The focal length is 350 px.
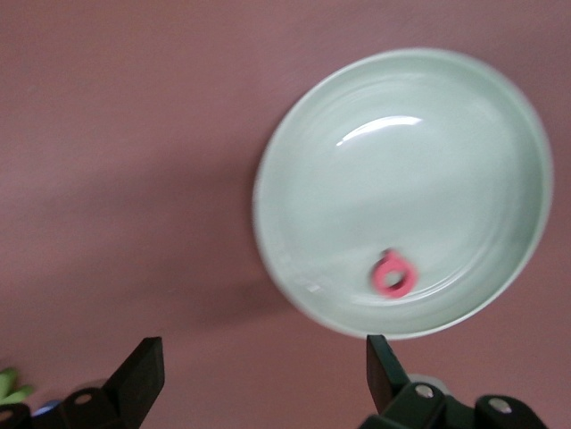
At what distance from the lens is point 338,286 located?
266 millimetres

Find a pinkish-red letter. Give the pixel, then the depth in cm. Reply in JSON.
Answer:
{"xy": [393, 274], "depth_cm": 26.5}

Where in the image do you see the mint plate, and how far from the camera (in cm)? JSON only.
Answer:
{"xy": [294, 179], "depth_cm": 24.6}

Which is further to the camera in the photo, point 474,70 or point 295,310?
point 295,310

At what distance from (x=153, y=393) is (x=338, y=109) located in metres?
0.20

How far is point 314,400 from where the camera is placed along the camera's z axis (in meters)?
0.30

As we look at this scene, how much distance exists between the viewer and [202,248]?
264 mm

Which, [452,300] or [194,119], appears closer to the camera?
[194,119]

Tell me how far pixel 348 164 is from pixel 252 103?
0.08 metres

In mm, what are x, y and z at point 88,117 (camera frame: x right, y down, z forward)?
(-139, -69, 239)

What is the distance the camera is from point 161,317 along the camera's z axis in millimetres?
278

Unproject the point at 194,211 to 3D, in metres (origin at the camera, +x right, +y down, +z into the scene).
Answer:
(-0.070, -0.003, 0.257)

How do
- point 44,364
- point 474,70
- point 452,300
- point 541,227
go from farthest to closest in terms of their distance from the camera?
point 44,364, point 452,300, point 541,227, point 474,70

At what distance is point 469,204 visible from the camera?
0.26 m

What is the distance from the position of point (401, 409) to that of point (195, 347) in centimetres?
22.5

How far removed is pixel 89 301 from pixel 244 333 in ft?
0.41

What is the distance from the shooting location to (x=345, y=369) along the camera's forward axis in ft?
0.96

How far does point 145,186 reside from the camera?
252 mm

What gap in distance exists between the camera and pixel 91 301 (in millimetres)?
273
